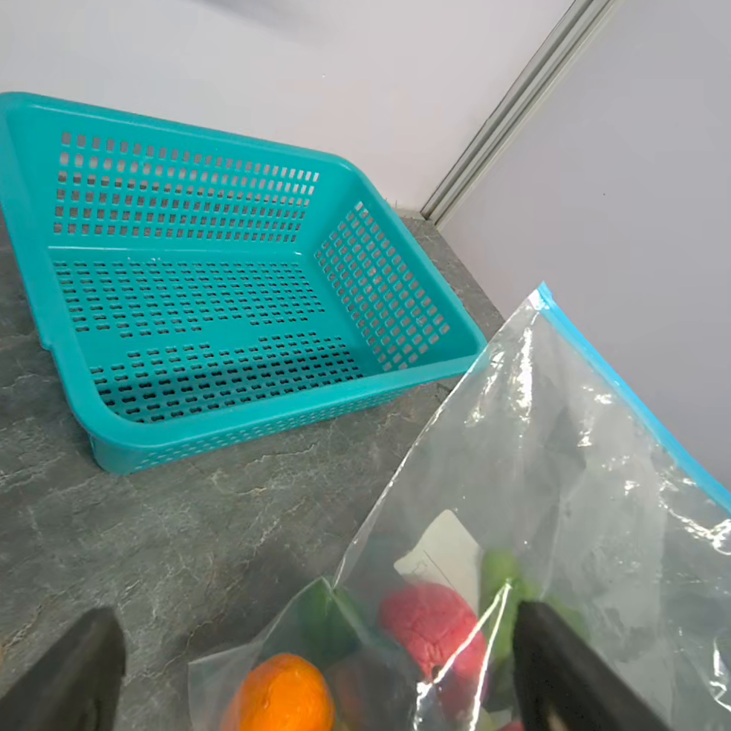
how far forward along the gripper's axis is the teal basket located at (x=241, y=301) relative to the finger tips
Looking down the gripper's axis, the fingertips are behind the teal basket located at (x=241, y=301) by 15.4 inches.

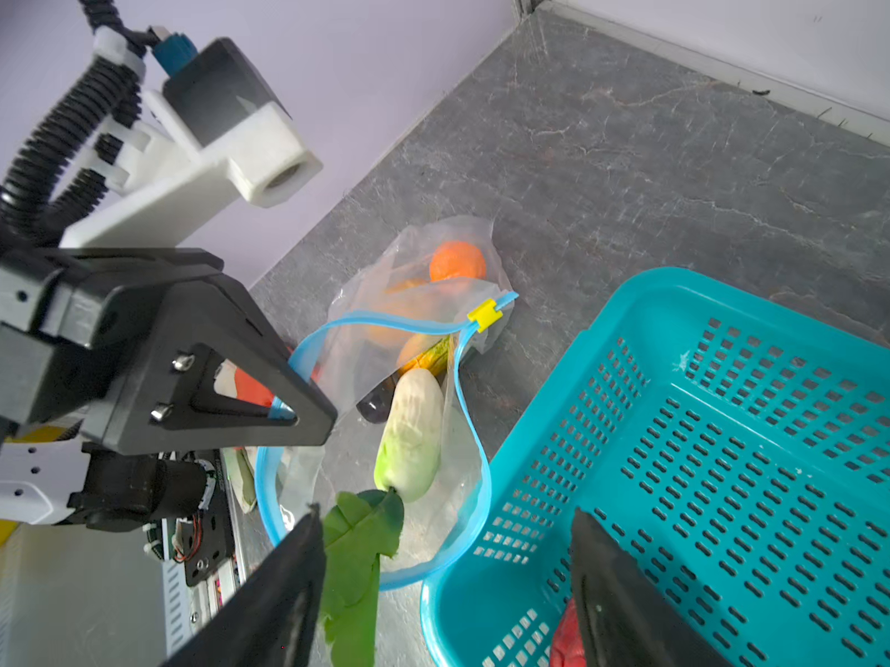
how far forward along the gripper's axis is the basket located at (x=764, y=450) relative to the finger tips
Looking down the gripper's axis, the fingertips are behind the basket located at (x=764, y=450) by 5.2 inches.

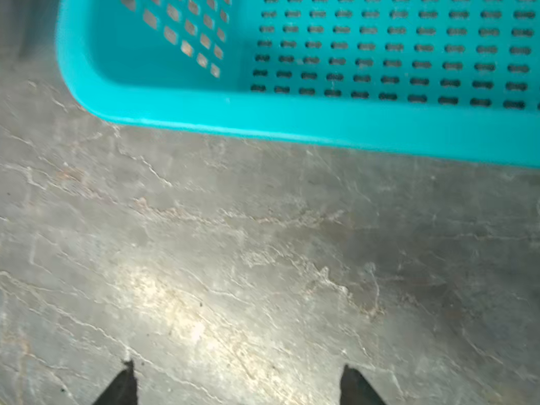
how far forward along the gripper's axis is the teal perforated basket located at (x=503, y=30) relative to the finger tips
Looking down the gripper's axis, the fingertips are behind the teal perforated basket located at (x=503, y=30) by 5.3 inches.

